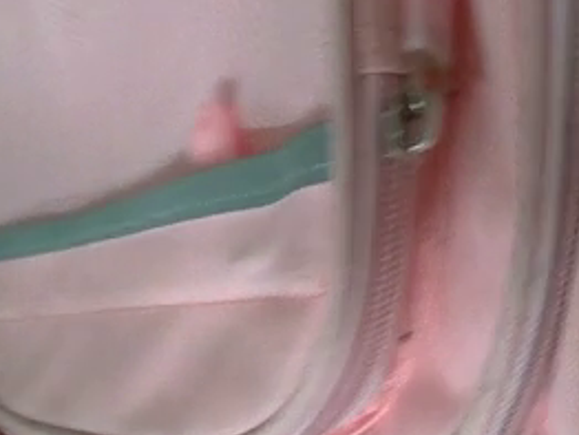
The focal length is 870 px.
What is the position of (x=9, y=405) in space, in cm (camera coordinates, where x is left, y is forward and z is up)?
(8.3, 26.9, -5.7)

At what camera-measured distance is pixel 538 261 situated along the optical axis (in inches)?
5.47

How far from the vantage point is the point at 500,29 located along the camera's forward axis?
0.452 feet

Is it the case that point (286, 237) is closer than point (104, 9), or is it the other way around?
point (286, 237)

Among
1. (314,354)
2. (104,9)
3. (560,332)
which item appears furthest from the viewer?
(104,9)

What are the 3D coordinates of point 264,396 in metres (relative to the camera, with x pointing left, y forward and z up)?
(0.005, 0.181, -0.037)

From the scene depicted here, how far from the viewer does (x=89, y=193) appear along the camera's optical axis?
234 mm

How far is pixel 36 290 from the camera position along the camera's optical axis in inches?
10.07

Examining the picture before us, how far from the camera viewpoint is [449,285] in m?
0.153

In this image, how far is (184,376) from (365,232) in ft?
0.236

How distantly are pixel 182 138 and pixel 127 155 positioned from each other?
2.4 centimetres

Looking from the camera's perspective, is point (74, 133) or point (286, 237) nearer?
point (286, 237)

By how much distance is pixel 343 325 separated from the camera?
15.8 centimetres

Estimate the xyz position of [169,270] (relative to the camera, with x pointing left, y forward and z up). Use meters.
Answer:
(0.027, 0.206, -0.013)

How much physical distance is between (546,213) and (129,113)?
0.117 m

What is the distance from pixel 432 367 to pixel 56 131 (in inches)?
5.30

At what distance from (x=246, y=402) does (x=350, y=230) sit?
0.177 ft

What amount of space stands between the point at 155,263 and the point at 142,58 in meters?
0.048

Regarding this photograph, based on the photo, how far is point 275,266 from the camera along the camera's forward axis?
17.7 cm

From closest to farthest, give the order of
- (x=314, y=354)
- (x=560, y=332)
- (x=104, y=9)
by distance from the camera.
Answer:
(x=560, y=332)
(x=314, y=354)
(x=104, y=9)

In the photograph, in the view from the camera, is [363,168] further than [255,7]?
No

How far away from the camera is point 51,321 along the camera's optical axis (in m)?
0.251

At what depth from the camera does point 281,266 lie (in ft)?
0.576
